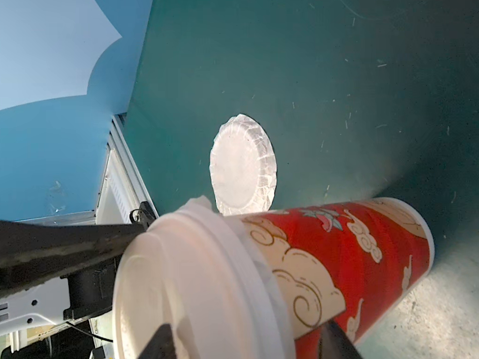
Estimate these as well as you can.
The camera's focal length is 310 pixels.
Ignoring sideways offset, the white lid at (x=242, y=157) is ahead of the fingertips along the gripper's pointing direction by 9.9 in.
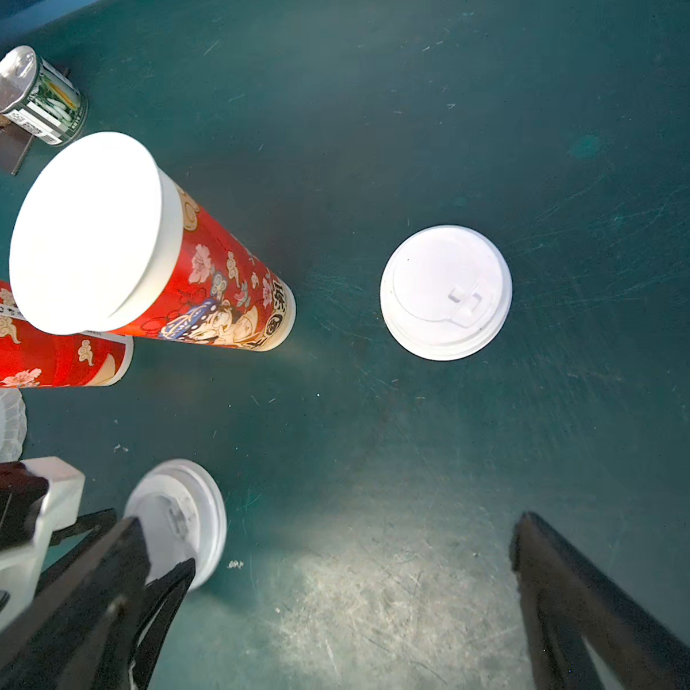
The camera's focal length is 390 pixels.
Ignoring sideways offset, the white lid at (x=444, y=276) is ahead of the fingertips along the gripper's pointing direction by 7.7 in.
